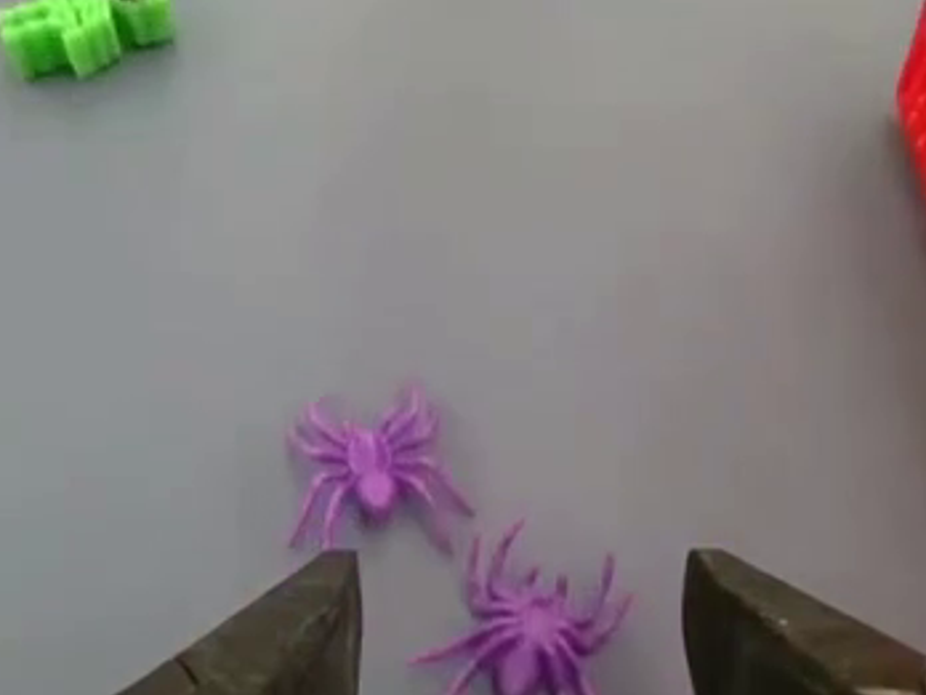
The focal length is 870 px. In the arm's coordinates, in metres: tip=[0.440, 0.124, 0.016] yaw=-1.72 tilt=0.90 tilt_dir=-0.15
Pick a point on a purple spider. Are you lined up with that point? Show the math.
Purple spider: at (533, 643)
Where the gripper would land if it went straight down: (514, 642)
Gap right in the picture ≈ 0.003 m
Gap up in the picture ≈ -0.001 m
Picture right, in the arm's axes = (cos(yaw), sin(yaw)) = (cos(-1.72), sin(-1.72)) = (-0.149, -0.989)
Picture up, in the arm's axes = (-sin(yaw), cos(yaw)) = (0.989, -0.149)
Move = gap right × picture right + gap up × picture up = 0.003 × (-0.149, -0.989) + (-0.001) × (0.989, -0.149) = (-0.001, -0.003) m
Goal = tip + move = (0.440, 0.124) + (-0.001, -0.003) = (0.439, 0.121) m
Length of the move = √((-0.001)² + (-0.003)²) = 0.003 m
Lined up (within 0.02 m)? 0.003 < 0.02, so yes
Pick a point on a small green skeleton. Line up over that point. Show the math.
Small green skeleton: at (70, 30)
Where the gripper would land if it went straight down: (514, 642)
Gap right in the picture ≈ -0.085 m
Gap up in the picture ≈ 0.119 m
Picture right, in the arm's axes = (cos(yaw), sin(yaw)) = (cos(-1.72), sin(-1.72)) = (-0.149, -0.989)
Picture up, in the arm's axes = (-sin(yaw), cos(yaw)) = (0.989, -0.149)
Move = gap right × picture right + gap up × picture up = -0.085 × (-0.149, -0.989) + 0.119 × (0.989, -0.149) = (0.130, 0.066) m
Goal = tip + move = (0.440, 0.124) + (0.130, 0.066) = (0.570, 0.190) m
Length of the move = √(0.130² + 0.066²) = 0.146 m
Lined up to begin with (within 0.02 m)? 0.146 ≥ 0.02, so no
